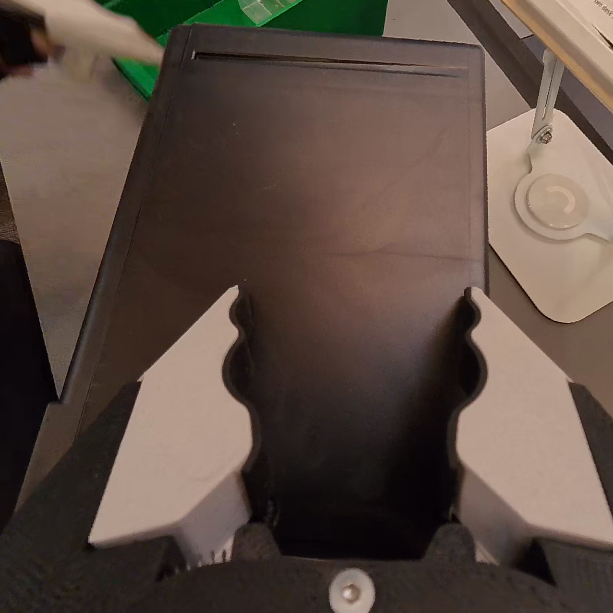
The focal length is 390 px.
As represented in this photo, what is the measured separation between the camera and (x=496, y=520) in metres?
0.060

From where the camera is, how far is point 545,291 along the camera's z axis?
350 mm

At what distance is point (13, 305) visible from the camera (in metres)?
0.433

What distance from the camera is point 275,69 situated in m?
0.191

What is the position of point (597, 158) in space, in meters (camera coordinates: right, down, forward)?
(0.319, -0.160, 0.387)

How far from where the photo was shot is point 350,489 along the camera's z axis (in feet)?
0.399

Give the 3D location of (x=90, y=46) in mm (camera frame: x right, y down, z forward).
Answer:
(-124, -153, 259)

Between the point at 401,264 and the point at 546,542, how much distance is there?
0.106 m

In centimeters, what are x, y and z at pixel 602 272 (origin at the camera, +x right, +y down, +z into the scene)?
(29.6, -3.3, 34.7)

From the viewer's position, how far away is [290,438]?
0.131m

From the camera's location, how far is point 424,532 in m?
0.115

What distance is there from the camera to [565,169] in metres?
0.387

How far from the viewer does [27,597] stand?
56mm

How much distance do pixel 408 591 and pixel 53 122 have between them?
0.600 metres
